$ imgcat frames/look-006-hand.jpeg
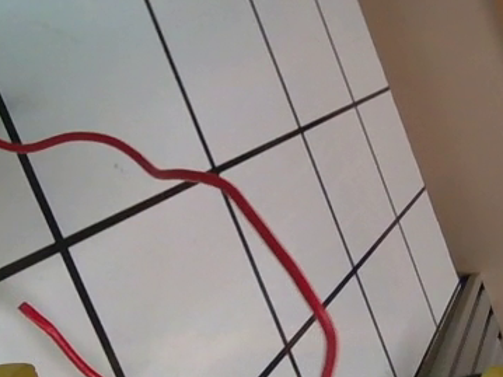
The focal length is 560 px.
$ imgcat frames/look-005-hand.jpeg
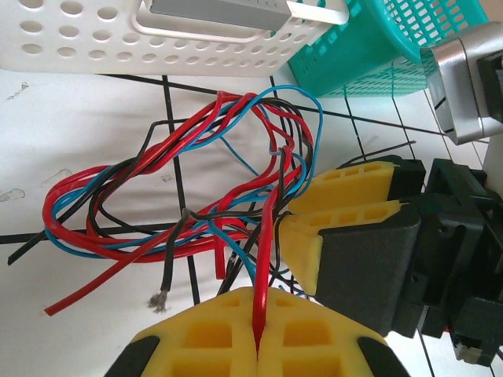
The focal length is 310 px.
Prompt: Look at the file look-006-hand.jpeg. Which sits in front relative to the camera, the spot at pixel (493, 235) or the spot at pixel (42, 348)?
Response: The spot at pixel (42, 348).

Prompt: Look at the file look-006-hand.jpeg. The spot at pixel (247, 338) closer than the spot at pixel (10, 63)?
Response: No.

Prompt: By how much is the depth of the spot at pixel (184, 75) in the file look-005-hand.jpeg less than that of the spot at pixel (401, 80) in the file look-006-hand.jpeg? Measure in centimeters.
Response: 35 centimetres.

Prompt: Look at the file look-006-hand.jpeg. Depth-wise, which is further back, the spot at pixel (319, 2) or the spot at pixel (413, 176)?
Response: The spot at pixel (413, 176).

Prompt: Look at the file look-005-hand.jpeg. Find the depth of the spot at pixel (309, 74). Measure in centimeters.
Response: 27 centimetres.

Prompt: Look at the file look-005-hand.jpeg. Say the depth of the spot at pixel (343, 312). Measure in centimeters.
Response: 14 centimetres.

